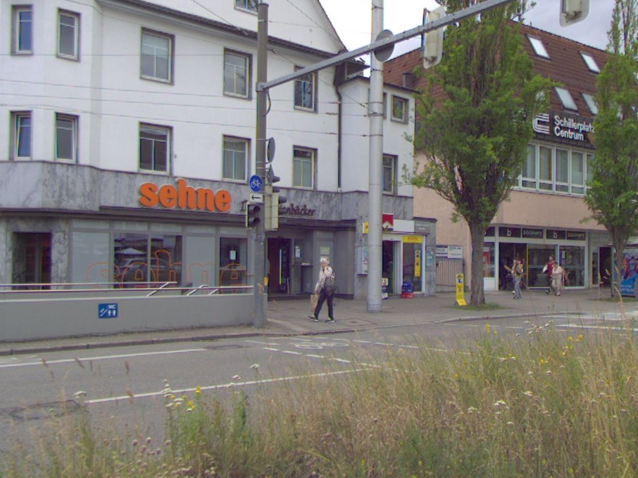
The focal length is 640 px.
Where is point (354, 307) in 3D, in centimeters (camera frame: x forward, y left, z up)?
(1915, -109, -200)

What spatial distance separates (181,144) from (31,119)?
4742mm

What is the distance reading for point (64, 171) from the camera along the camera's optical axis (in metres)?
18.9

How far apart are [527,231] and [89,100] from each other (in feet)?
71.0

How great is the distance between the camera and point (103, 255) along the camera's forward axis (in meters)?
19.9

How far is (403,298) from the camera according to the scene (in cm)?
2274

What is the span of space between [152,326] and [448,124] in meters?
11.9

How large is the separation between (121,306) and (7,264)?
709 centimetres

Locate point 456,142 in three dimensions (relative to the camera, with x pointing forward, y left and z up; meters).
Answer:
(20.10, -4.39, 2.93)

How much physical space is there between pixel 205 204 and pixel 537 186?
16931 millimetres

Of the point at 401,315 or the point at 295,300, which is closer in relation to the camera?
the point at 401,315

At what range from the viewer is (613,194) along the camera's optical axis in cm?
2524

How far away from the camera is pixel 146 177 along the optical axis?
817 inches

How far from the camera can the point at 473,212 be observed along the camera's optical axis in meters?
21.8

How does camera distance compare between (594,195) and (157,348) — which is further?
(594,195)

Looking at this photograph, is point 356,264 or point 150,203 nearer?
point 150,203

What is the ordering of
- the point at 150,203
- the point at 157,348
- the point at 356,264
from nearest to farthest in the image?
the point at 157,348 < the point at 150,203 < the point at 356,264

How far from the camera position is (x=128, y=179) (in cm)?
2053

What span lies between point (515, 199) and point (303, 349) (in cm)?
2142

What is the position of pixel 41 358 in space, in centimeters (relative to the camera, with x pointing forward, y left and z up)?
(1005, 429, -179)

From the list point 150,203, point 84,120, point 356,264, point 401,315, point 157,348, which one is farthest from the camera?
point 356,264

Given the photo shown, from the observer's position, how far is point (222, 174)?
22.8m

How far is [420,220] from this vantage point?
26.9 meters
